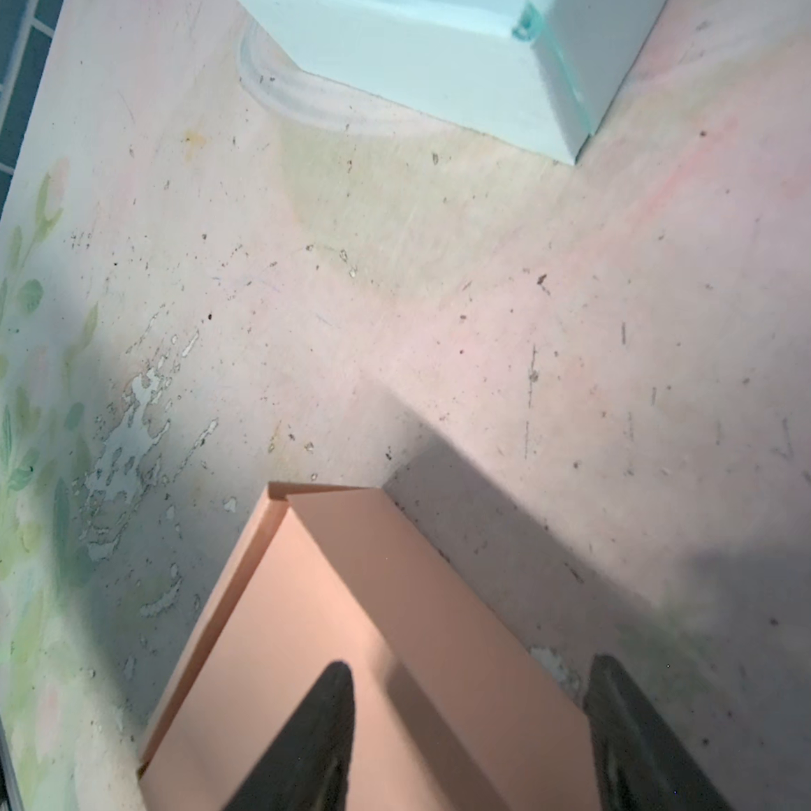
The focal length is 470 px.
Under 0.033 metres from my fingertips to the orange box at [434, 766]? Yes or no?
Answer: yes
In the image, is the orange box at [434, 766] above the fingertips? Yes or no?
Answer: no
